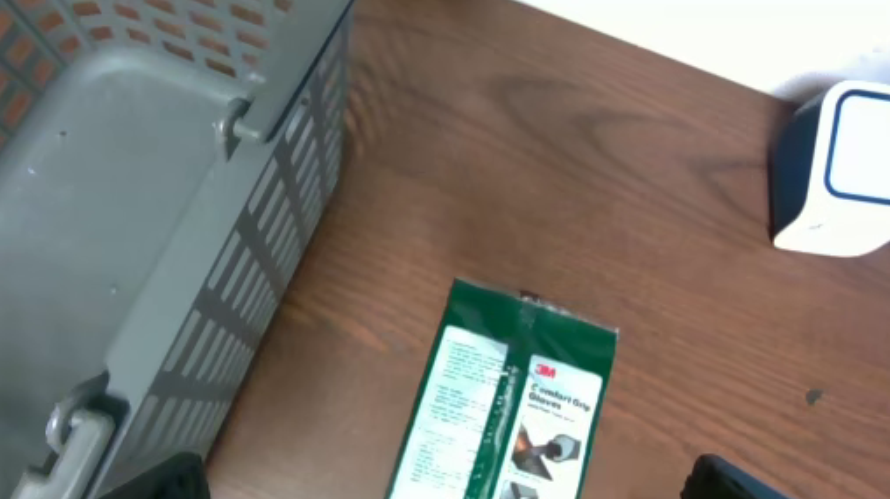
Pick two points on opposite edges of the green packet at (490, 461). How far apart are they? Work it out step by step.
True size ≈ 13.5 cm
Edges: (406, 436), (580, 488)
Apparent size = √((580 - 406)² + (488 - 436)²) = 182 px
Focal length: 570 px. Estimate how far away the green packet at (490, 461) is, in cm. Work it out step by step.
Distance from the camera = focal length × true size / apparent size = 570 × 13.5 / 182 = 42.3 cm
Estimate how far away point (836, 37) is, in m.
0.46
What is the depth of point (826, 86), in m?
0.50
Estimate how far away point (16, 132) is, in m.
0.42
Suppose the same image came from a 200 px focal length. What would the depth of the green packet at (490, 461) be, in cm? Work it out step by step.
Distance from the camera = focal length × true size / apparent size = 200 × 13.5 / 182 = 14.8 cm
